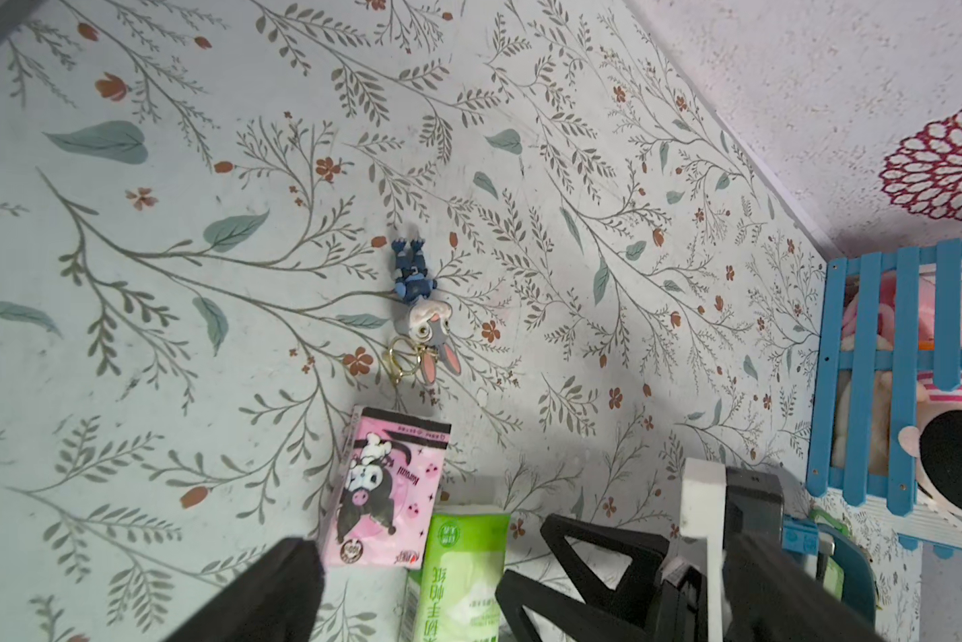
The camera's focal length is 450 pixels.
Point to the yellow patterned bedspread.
I can't find the yellow patterned bedspread in this picture.
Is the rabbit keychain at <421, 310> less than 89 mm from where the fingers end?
no
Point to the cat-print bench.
The camera can't see the cat-print bench from here.
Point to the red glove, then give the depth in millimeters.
I can't answer that: there isn't a red glove in the photo.
